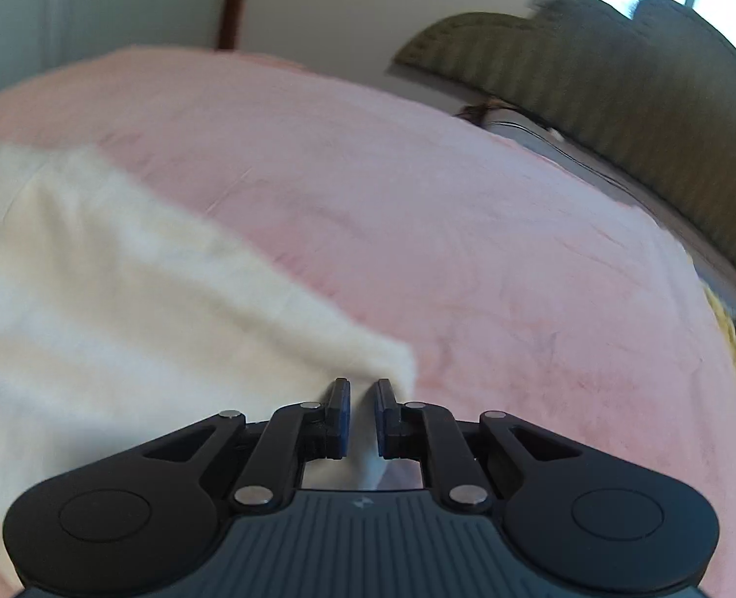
Depth to point column 158, row 462, please. Report lengths in meters. Answer in JSON.
Answer: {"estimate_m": 0.060}
i need the depth for point column 535, row 224
Report lengths in meters. Answer in JSON.
Answer: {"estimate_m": 0.371}
In this image, which is closer: point column 363, row 309 or point column 248, row 393? Answer in JSON.
Answer: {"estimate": "point column 248, row 393"}
Straight-line distance, point column 248, row 393 to point column 478, row 300 in meters? Answer in JSON.
Answer: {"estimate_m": 0.171}
Need the closer of point column 468, row 378 and point column 344, row 180 to the camera. Answer in JSON.
Answer: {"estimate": "point column 468, row 378"}
Along the viewing direction, how far away is point column 478, row 300 in meters? Answer in JSON.
Answer: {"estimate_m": 0.250}
